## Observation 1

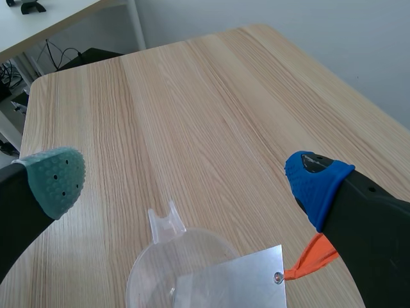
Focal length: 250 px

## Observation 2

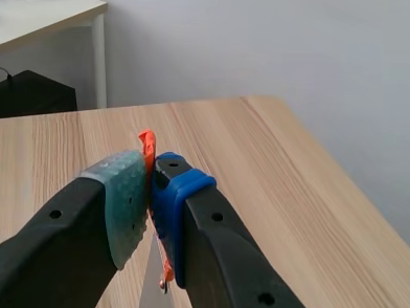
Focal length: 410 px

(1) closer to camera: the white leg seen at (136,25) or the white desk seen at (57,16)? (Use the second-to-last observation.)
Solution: white desk
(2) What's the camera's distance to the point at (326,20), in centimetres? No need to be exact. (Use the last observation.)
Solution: 85
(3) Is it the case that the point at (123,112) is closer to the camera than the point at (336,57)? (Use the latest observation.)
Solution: Yep
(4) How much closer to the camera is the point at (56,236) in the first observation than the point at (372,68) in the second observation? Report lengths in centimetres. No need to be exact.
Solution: 54
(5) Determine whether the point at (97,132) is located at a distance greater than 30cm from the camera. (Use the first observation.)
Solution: Yep
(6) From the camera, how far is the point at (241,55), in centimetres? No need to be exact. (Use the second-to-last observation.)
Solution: 56
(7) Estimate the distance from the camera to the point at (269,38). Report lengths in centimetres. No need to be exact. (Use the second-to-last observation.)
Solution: 61
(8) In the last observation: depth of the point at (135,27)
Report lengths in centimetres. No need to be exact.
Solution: 110
